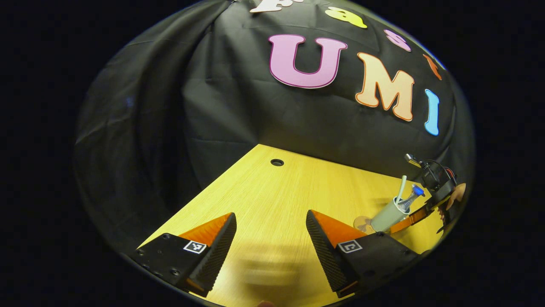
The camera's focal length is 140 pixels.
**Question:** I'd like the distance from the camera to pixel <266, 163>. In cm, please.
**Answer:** 55.0

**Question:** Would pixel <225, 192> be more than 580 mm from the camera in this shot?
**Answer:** No.

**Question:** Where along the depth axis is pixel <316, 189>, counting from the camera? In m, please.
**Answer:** 0.440

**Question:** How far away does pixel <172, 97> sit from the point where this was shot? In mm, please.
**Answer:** 489

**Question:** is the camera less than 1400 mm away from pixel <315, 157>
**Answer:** Yes.

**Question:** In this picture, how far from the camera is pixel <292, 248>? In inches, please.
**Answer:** 8.9

